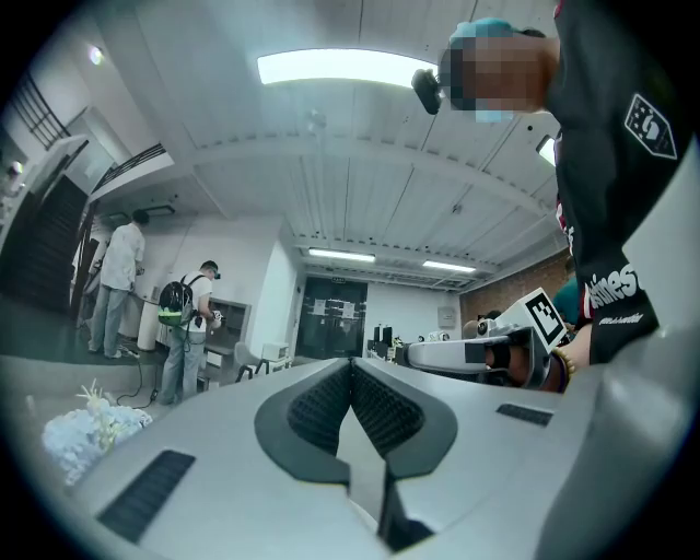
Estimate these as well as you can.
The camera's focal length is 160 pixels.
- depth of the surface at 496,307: 3.78 m
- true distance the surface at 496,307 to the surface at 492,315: 3.62 m
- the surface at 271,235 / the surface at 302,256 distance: 1.74 m
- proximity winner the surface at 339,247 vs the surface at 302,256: the surface at 339,247
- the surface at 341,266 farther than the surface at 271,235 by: 2.08 m
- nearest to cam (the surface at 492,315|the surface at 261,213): the surface at 492,315
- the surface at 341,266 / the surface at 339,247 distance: 1.16 m
